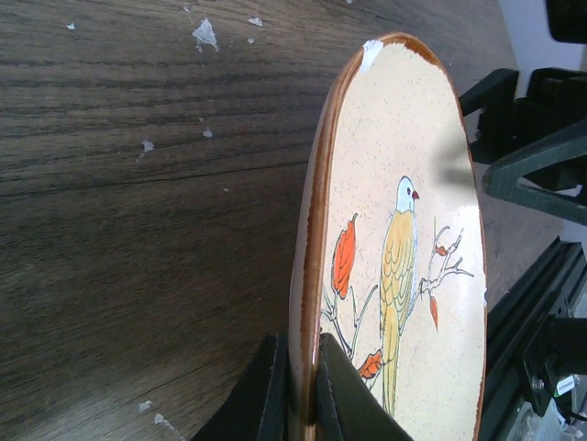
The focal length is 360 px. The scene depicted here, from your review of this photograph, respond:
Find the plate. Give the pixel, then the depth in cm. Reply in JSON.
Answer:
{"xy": [404, 229], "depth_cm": 15.3}

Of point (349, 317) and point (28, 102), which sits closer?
point (349, 317)

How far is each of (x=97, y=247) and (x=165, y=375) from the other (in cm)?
6.0

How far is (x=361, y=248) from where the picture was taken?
120 mm

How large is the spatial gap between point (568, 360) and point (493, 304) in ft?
0.398

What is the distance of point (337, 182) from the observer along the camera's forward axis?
0.106 metres

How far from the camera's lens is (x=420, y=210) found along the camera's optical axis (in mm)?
173

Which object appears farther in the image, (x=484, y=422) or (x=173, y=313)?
(x=484, y=422)

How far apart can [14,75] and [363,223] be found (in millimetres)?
142

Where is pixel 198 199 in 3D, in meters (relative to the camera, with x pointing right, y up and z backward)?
(-0.048, 0.012, -0.175)

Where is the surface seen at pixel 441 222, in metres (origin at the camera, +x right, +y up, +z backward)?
(0.080, 0.000, -0.198)

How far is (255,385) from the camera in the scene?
0.064 m

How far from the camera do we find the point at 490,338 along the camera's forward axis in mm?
354

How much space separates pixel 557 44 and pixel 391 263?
0.698 metres

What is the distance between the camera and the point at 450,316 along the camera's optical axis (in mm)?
190

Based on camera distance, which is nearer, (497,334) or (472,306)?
(472,306)

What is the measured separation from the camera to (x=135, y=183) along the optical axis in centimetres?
15.6

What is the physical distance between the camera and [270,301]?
19.1 centimetres
